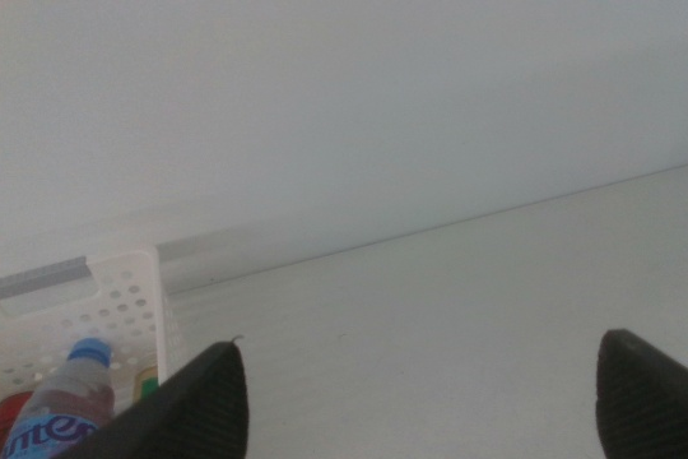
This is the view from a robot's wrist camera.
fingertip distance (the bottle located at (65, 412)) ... 42.3 cm
